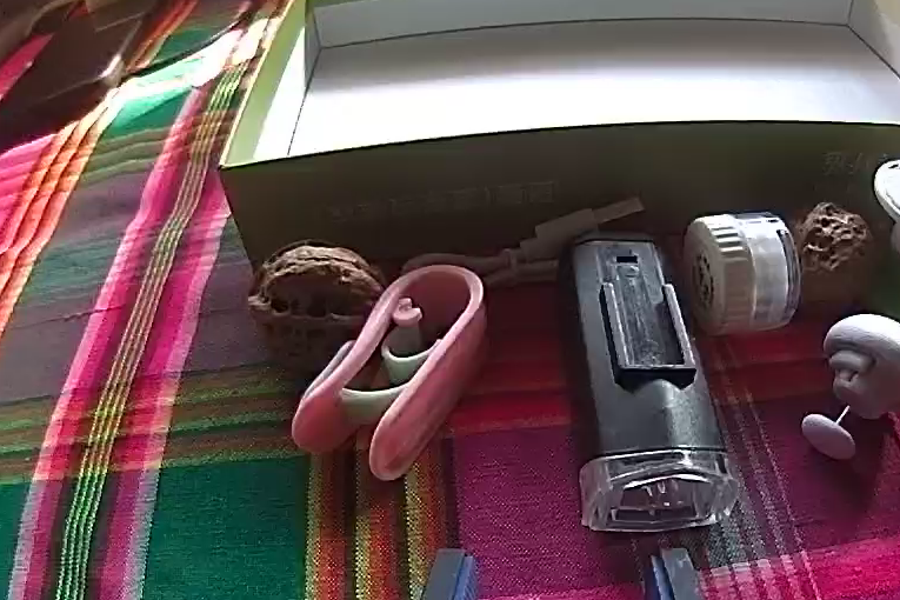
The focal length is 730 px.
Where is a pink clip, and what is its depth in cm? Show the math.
Location: (438, 307)
Edges: (351, 437), (475, 274)
Size in the image = √((475 − 351)² + (437 − 274)²) = 205 px
True size ≈ 4.3 cm
Distance = focal length × true size ÷ size in the image = 730 × 4.3 ÷ 205 = 15.3 cm
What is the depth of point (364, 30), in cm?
26.4
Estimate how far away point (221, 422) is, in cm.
15.2
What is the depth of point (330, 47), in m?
0.267
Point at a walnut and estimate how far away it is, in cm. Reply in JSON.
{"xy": [313, 292], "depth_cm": 14.5}
